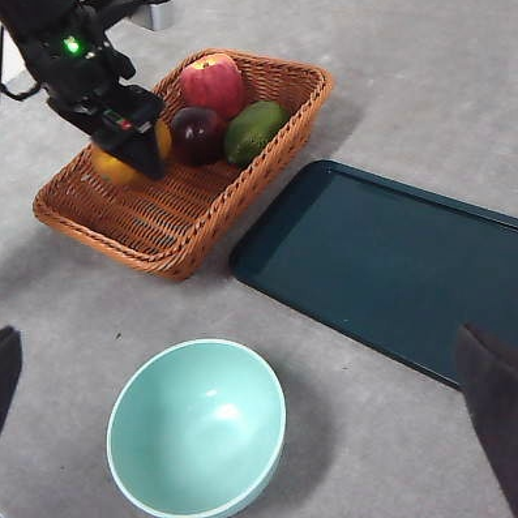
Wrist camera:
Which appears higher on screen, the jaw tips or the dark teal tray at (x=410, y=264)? The dark teal tray at (x=410, y=264).
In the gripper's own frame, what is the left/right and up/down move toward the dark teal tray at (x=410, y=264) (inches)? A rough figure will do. 6 in to the right, then 6 in down.
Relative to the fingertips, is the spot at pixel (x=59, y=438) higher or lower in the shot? Lower.
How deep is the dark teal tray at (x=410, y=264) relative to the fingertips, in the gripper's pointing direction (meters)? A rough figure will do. 0.33 m.
